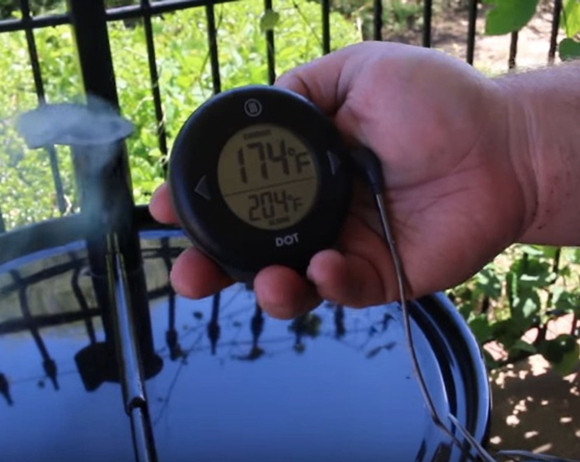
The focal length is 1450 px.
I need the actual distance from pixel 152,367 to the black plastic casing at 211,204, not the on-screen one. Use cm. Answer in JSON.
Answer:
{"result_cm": 10.9}
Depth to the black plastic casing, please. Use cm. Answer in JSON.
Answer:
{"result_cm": 58.3}
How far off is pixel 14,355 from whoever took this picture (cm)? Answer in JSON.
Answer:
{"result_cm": 66.7}
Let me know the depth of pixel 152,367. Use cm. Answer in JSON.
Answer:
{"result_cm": 65.8}
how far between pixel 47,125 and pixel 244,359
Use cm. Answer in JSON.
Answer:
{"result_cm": 14.8}
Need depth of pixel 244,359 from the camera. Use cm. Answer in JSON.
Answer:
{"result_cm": 66.2}
